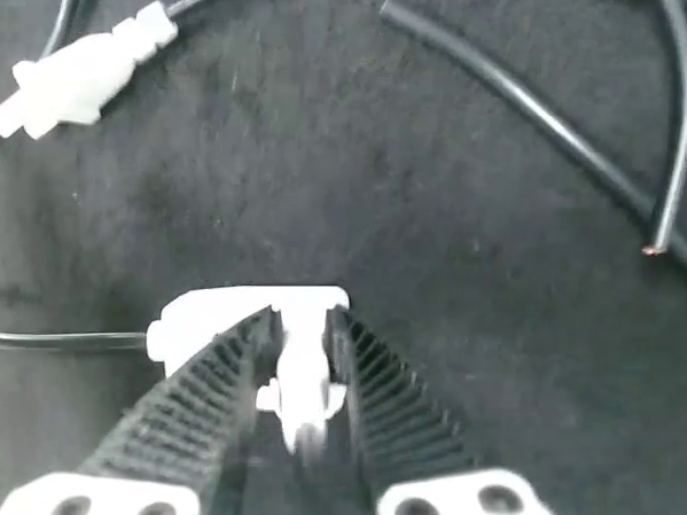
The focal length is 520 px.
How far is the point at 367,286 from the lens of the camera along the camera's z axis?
5.32 inches

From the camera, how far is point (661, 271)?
122 millimetres

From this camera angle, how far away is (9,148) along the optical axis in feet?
0.471

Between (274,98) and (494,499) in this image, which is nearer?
(494,499)

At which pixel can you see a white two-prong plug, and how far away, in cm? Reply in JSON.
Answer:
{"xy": [299, 384], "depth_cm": 11.5}

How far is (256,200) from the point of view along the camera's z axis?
0.440 feet

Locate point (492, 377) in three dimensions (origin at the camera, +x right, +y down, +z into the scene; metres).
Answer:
(0.038, 0.031, 0.136)

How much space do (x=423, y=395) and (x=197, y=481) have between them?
0.042 metres

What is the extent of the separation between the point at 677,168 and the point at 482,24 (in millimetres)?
52

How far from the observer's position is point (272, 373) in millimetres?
117

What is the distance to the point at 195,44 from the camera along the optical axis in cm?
12.6

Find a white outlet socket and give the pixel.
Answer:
[217, 314]

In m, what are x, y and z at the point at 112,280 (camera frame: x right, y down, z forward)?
(-0.066, 0.007, 0.149)

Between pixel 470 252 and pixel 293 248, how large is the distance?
0.148ft

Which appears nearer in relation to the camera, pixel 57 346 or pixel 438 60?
pixel 438 60

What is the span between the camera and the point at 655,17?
0.355 ft

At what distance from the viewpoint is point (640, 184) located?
0.385 ft

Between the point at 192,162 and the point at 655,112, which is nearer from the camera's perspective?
the point at 655,112

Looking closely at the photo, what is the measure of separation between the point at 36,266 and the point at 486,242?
0.128 m
